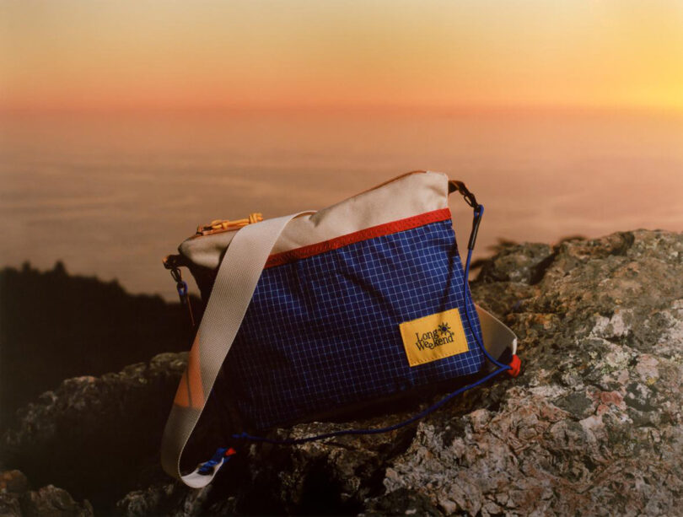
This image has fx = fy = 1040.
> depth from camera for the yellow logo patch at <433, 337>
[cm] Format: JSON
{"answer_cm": 102.8}
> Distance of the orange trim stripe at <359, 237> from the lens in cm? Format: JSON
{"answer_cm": 103.0}
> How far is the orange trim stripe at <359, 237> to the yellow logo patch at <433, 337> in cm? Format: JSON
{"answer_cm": 12.3}
